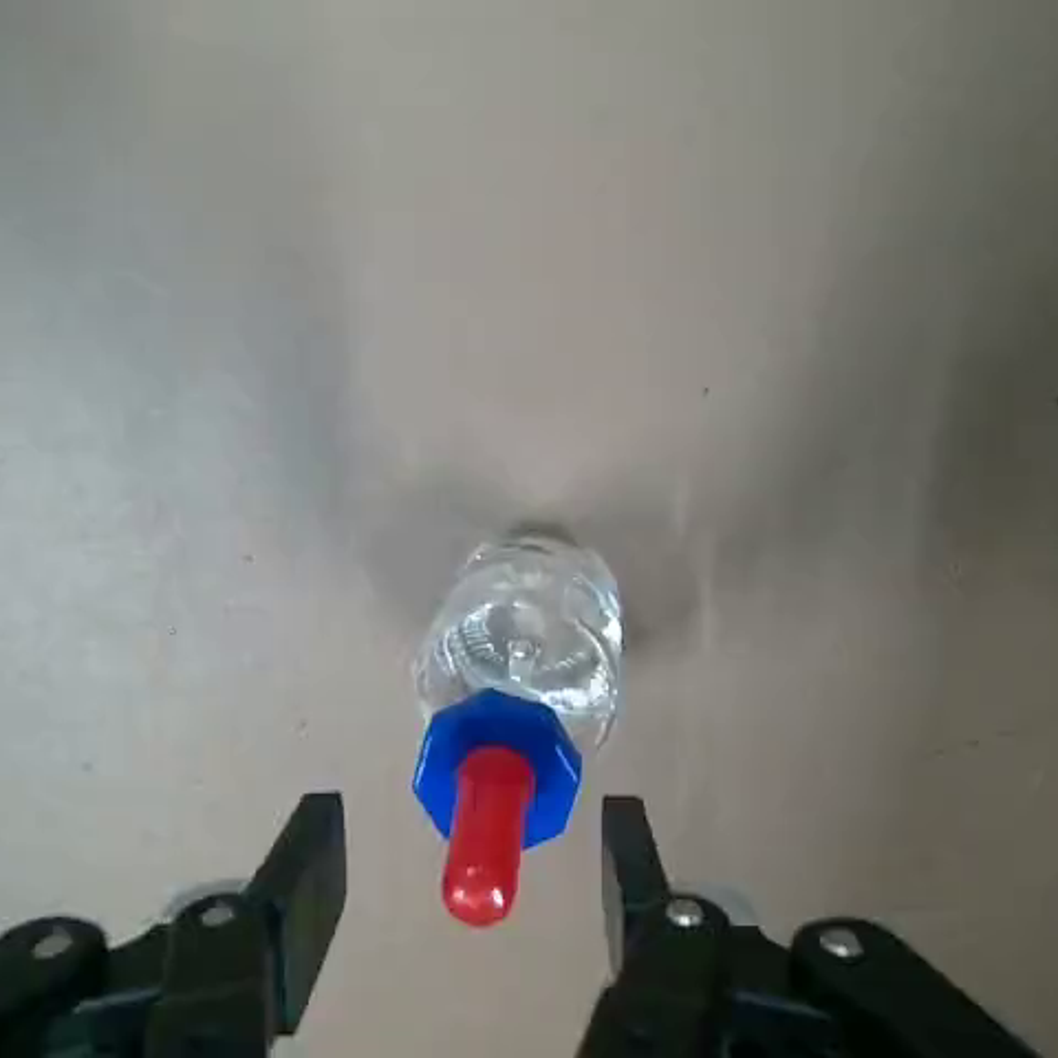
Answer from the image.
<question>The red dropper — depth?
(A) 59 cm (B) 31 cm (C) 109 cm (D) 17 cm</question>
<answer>D</answer>
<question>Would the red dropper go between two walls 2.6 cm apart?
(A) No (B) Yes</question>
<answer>B</answer>
